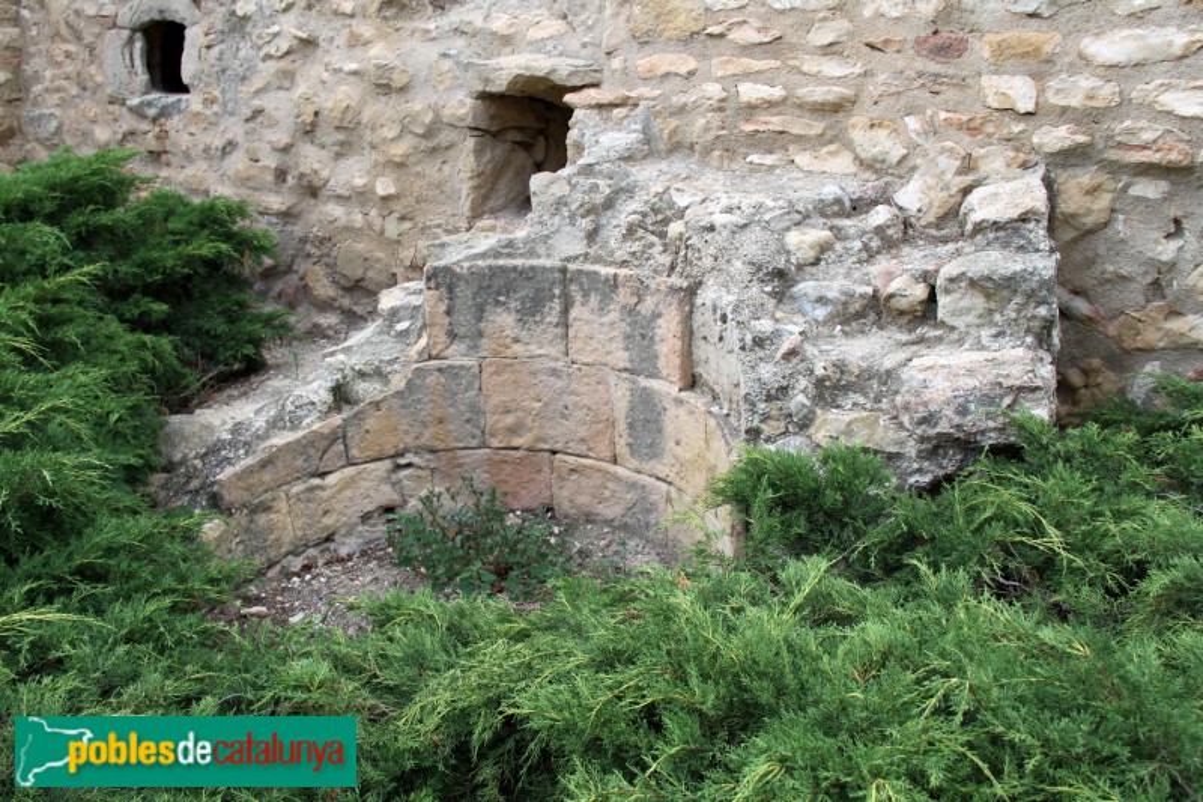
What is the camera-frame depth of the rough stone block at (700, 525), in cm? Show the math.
Opposite edges: (660, 521), (741, 538)
Real span parallel to the image plane ≈ 28.9 cm
Span in pixels = √((741 - 660)² + (538 - 521)²) = 83 px
Focal length ≈ 1110 px
Depth = focal length × real span / span in pixels = 1110 × 28.9 / 83 = 386.5 cm
